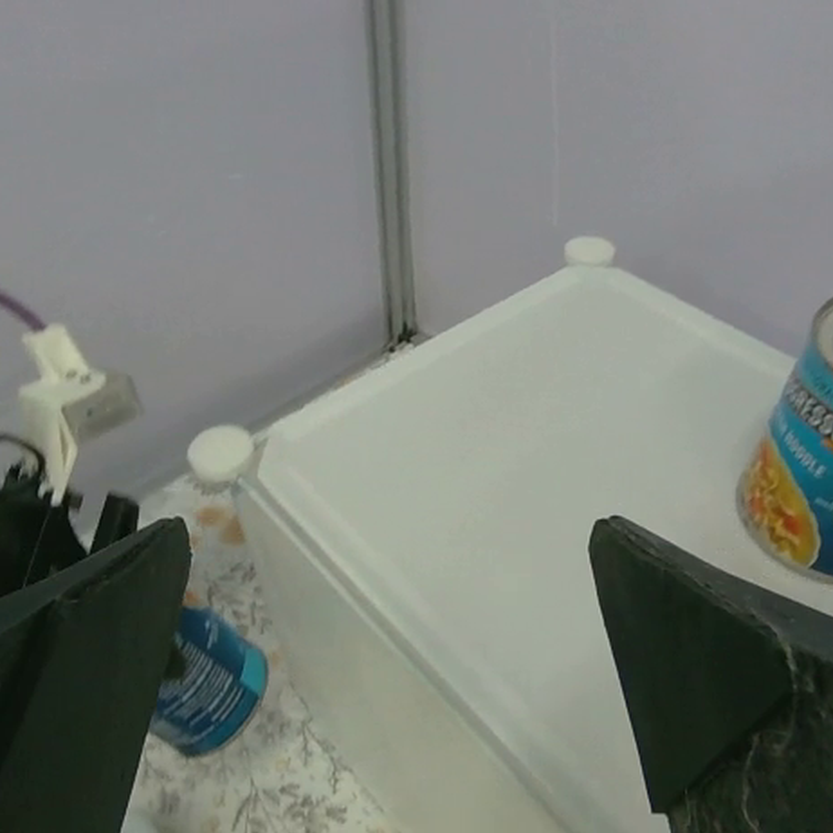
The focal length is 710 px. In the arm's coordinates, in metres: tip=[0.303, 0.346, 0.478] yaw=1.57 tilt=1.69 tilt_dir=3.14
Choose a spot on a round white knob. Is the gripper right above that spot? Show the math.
Round white knob: at (220, 451)
Where the gripper would land: (417, 809)
Offset right in the picture ≈ -0.102 m
Offset up in the picture ≈ 0.177 m
Picture right, in the arm's axes = (cos(yaw), sin(yaw)) = (cos(1.57), sin(1.57)) = (0.001, 1.000)
Picture up, in the arm's axes = (-sin(yaw), cos(yaw)) = (-1.000, 0.001)
Move = offset right × picture right + offset up × picture up = -0.102 × (0.001, 1.000) + 0.177 × (-1.000, 0.001) = (-0.177, -0.102) m
New position = tip + move = (0.303, 0.346) + (-0.177, -0.102) = (0.126, 0.244) m
Length of the move = √((-0.177)² + (-0.102)²) = 0.204 m
Lined up (within 0.02 m)? 0.204 ≥ 0.02, so no
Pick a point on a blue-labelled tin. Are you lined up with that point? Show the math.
Blue-labelled tin: at (204, 707)
Where the gripper would land: (417, 809)
Offset right in the picture ≈ -0.134 m
Offset up in the picture ≈ 0.106 m
Picture right, in the arm's axes = (cos(yaw), sin(yaw)) = (cos(1.57), sin(1.57)) = (0.001, 1.000)
Picture up, in the arm's axes = (-sin(yaw), cos(yaw)) = (-1.000, 0.001)
Move = offset right × picture right + offset up × picture up = -0.134 × (0.001, 1.000) + 0.106 × (-1.000, 0.001) = (-0.106, -0.134) m
New position = tip + move = (0.303, 0.346) + (-0.106, -0.134) = (0.197, 0.212) m
Length of the move = √((-0.106)² + (-0.134)²) = 0.171 m
Lined up (within 0.02 m)? 0.171 ≥ 0.02, so no
